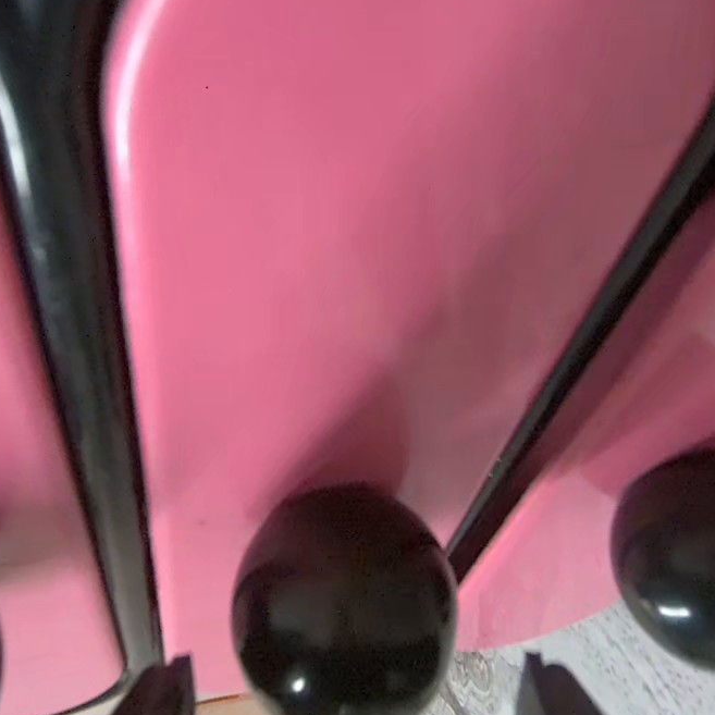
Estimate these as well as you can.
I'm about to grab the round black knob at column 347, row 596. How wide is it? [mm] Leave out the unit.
29
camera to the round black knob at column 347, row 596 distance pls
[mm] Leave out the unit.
87
